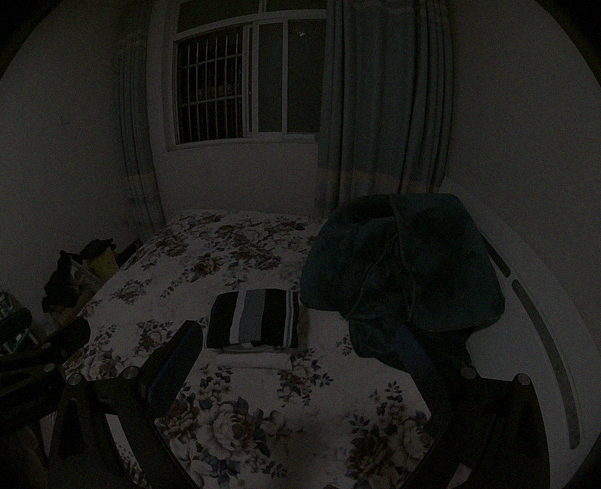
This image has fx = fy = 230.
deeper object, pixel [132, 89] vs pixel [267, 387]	pixel [132, 89]
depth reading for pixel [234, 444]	0.427 m
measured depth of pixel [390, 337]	0.710 m
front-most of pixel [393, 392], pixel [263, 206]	pixel [393, 392]
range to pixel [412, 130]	1.212 m
